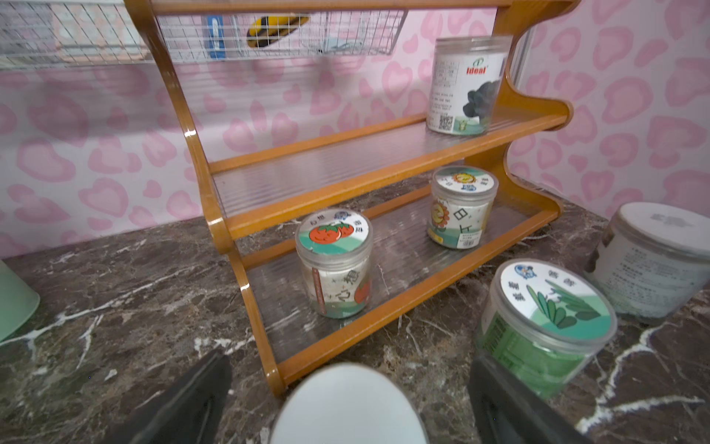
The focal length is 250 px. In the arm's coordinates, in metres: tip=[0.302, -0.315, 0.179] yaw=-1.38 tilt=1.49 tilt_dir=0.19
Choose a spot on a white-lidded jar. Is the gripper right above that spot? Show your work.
White-lidded jar: at (348, 403)
Spot straight below the gripper: (353, 438)
Offset right in the image ≈ -0.003 m
Offset up in the image ≈ 0.016 m
Image right, in the arm's axes = (cos(yaw), sin(yaw)) = (cos(-1.38), sin(-1.38)) = (0.190, -0.982)
Image up, in the arm's axes = (-sin(yaw), cos(yaw)) = (0.982, 0.190)
Move = offset right · image right + offset up · image up = -0.003 · (0.190, -0.982) + 0.016 · (0.982, 0.190) = (0.015, 0.006) m
Goal = tip + move = (0.302, -0.315) + (0.015, 0.006) = (0.317, -0.309) m
Length of the move = √(0.015² + 0.006²) = 0.016 m
Lined up (within 0.02 m)? 0.016 < 0.02, so yes
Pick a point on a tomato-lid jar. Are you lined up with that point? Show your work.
Tomato-lid jar: at (334, 265)
Spot straight below the gripper: (353, 438)
Offset right in the image ≈ -0.015 m
Offset up in the image ≈ 0.126 m
Image right, in the arm's axes = (cos(yaw), sin(yaw)) = (cos(-1.38), sin(-1.38)) = (0.190, -0.982)
Image up, in the arm's axes = (-sin(yaw), cos(yaw)) = (0.982, 0.190)
Move = offset right · image right + offset up · image up = -0.015 · (0.190, -0.982) + 0.126 · (0.982, 0.190) = (0.121, 0.039) m
Goal = tip + move = (0.302, -0.315) + (0.121, 0.039) = (0.423, -0.276) m
Length of the move = √(0.121² + 0.039²) = 0.127 m
Lined up (within 0.02 m)? 0.127 ≥ 0.02, so no
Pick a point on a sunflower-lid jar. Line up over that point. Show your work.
Sunflower-lid jar: at (460, 207)
Spot straight below the gripper: (353, 438)
Offset right in the image ≈ 0.148 m
Offset up in the image ≈ 0.234 m
Image right, in the arm's axes = (cos(yaw), sin(yaw)) = (cos(-1.38), sin(-1.38)) = (0.190, -0.982)
Image up, in the arm's axes = (-sin(yaw), cos(yaw)) = (0.982, 0.190)
Move = offset right · image right + offset up · image up = 0.148 · (0.190, -0.982) + 0.234 · (0.982, 0.190) = (0.258, -0.101) m
Goal = tip + move = (0.302, -0.315) + (0.258, -0.101) = (0.560, -0.416) m
Length of the move = √(0.258² + (-0.101)²) = 0.277 m
Lined up before the move (within 0.02 m)? 0.277 ≥ 0.02, so no
